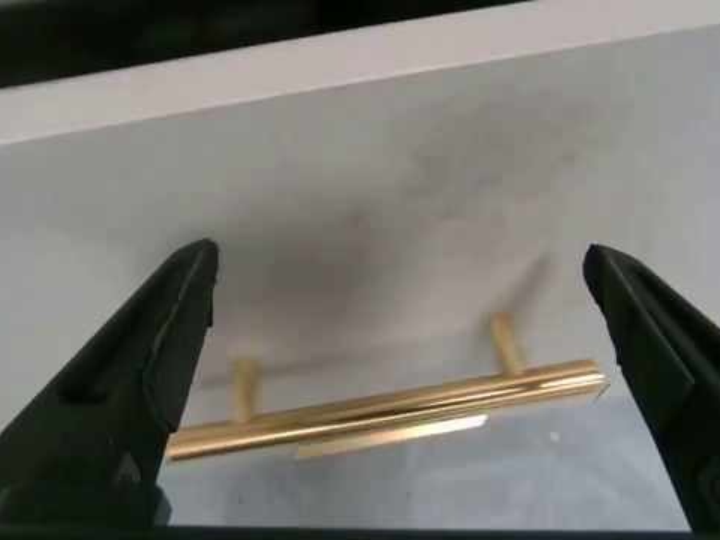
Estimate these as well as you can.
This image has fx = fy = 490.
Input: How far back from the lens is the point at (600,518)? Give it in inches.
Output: 21.1 in
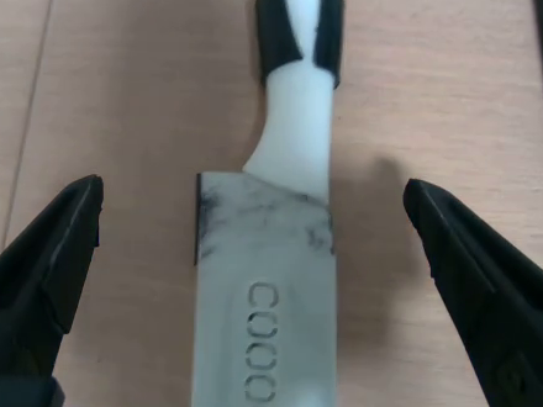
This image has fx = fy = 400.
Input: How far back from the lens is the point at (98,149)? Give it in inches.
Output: 6.1 in
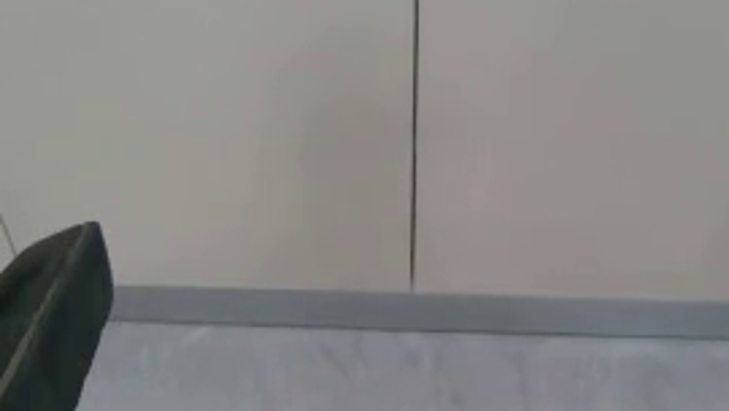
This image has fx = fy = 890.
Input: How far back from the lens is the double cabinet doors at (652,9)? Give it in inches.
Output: 28.3 in
